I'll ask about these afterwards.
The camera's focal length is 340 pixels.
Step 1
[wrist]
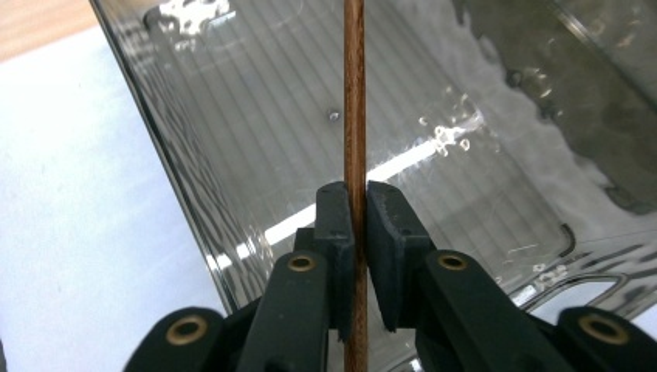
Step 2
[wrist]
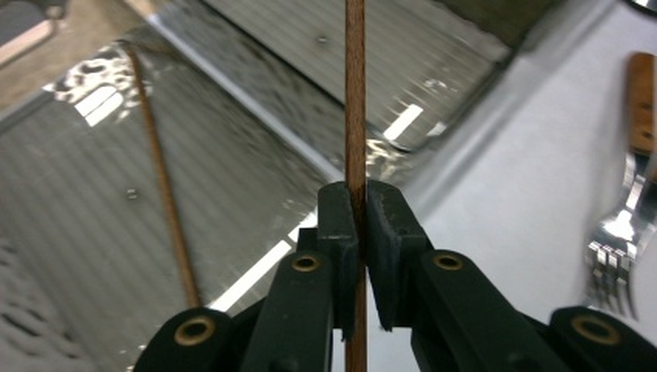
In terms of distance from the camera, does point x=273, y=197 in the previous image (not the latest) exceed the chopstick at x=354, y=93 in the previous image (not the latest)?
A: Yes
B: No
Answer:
A: Yes
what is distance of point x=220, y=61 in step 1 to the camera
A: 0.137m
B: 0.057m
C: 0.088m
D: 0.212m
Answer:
D: 0.212m
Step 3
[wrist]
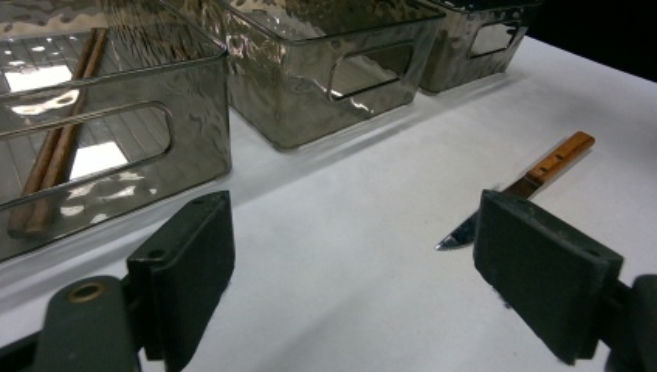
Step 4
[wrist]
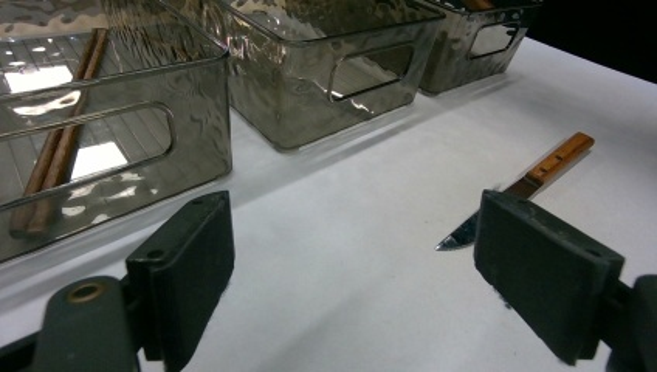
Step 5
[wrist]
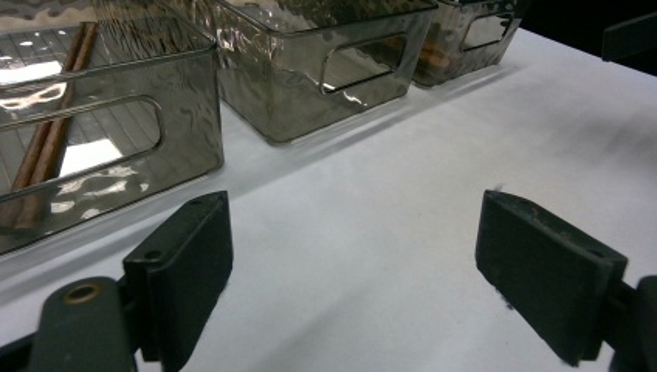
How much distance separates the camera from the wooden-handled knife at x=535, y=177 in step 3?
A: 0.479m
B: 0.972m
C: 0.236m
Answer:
C: 0.236m
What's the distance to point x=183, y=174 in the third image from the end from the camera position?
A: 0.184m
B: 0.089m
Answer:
A: 0.184m
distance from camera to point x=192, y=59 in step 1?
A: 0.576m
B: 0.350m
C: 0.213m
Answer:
C: 0.213m
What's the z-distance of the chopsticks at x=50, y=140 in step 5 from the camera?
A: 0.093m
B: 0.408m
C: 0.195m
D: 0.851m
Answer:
C: 0.195m
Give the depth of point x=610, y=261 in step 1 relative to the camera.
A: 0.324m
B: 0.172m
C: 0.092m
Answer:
B: 0.172m
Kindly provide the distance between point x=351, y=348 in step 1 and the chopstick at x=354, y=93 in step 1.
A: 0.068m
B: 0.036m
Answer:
A: 0.068m
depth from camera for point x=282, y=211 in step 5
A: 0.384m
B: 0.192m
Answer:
B: 0.192m
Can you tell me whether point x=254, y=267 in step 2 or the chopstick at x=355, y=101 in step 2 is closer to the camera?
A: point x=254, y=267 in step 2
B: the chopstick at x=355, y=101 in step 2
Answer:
B: the chopstick at x=355, y=101 in step 2
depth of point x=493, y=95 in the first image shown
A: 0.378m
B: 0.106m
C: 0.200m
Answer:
C: 0.200m
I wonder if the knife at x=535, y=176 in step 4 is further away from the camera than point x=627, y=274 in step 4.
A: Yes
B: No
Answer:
A: Yes
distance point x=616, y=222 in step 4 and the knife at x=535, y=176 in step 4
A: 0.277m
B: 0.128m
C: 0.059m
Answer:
C: 0.059m
